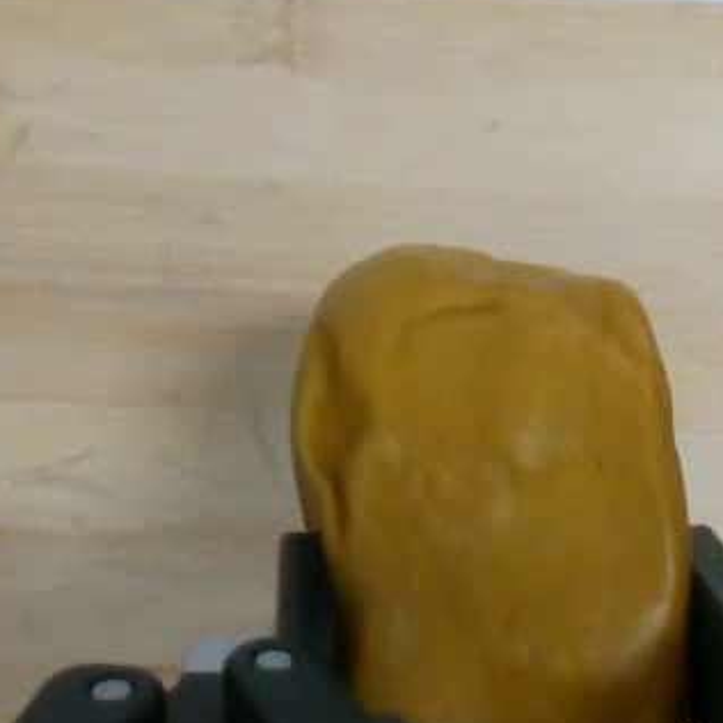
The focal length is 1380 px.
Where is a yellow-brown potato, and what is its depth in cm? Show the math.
Location: (488, 461)
Endpoints: (314, 529), (687, 529)
Size in the image = 687 - 314 = 373 px
Actual size ≈ 4.7 cm
Distance = focal length × actual size / size in the image = 1380 × 4.7 / 373 = 17.4 cm
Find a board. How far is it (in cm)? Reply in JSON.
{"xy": [56, 204], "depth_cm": 27.3}
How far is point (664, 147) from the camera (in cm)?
28.1
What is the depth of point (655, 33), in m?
0.288
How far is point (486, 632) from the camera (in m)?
0.166
